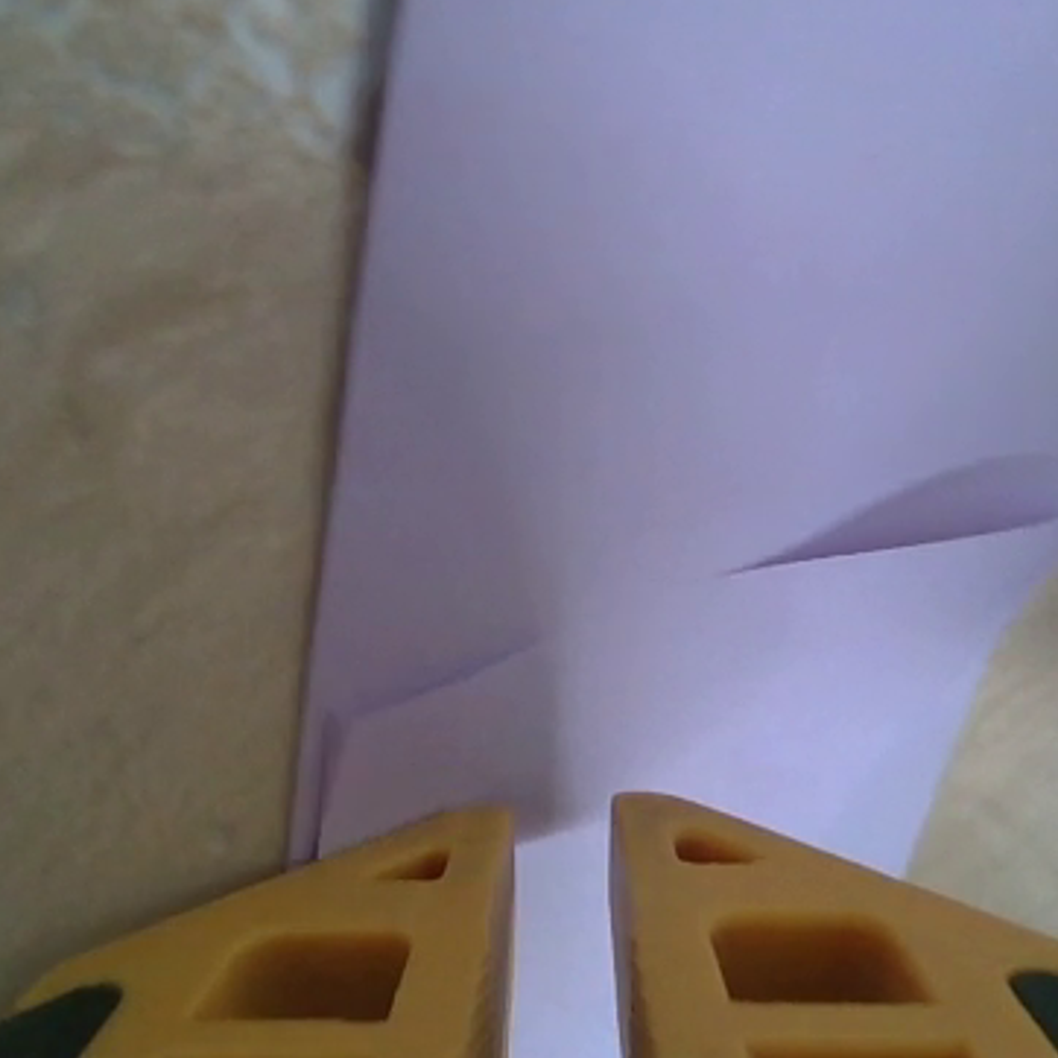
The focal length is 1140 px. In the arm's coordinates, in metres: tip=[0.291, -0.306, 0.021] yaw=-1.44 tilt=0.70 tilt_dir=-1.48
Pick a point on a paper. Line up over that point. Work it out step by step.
Paper: pixel (805, 45)
Spot straight below the gripper: (527, 822)
Error right in the picture ≈ 0.023 m
Error up in the picture ≈ 0.061 m
Picture right, in the arm's axes = (cos(yaw), sin(yaw)) = (cos(-1.44), sin(-1.44)) = (0.130, -0.991)
Picture up, in the arm's axes = (-sin(yaw), cos(yaw)) = (0.991, 0.130)
Move = error right × picture right + error up × picture up = 0.023 × (0.130, -0.991) + 0.061 × (0.991, 0.130) = (0.063, -0.015) m
Goal = tip + move = (0.291, -0.306) + (0.063, -0.015) = (0.354, -0.321) m
Distance to move = √(0.063² + (-0.015)²) = 0.065 m
Lined up to begin with (within 0.02 m)? 0.065 ≥ 0.02, so no
